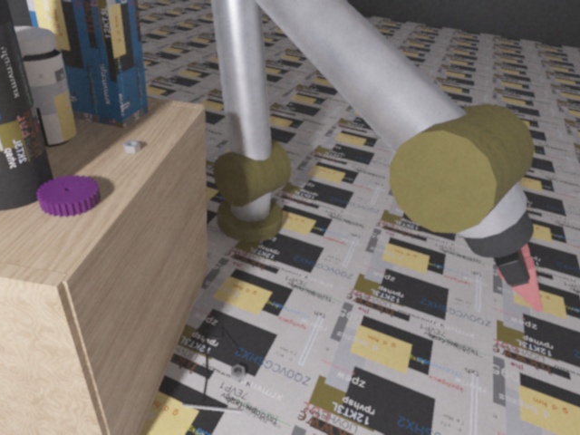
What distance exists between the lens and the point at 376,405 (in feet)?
1.978

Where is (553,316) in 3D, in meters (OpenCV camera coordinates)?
(0.475, 0.180, 0.788)

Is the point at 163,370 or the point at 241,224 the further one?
the point at 241,224

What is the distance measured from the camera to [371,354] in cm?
67.3

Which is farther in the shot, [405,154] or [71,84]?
[71,84]

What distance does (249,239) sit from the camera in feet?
2.812

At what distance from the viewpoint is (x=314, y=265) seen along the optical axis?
0.831 meters

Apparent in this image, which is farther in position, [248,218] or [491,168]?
[248,218]

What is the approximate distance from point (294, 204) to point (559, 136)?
1092 millimetres

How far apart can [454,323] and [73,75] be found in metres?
0.698

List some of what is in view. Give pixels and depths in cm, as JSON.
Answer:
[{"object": "gear", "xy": [69, 196], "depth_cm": 36.7}]

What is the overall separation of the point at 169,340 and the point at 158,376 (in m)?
0.050

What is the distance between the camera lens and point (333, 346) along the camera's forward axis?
2.221 ft

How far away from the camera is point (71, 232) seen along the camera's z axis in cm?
34.8

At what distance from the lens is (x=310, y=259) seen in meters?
0.843

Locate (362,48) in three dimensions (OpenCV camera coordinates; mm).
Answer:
(82, -193, 487)

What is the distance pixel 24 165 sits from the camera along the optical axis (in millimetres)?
354

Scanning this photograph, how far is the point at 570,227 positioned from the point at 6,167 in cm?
114.3
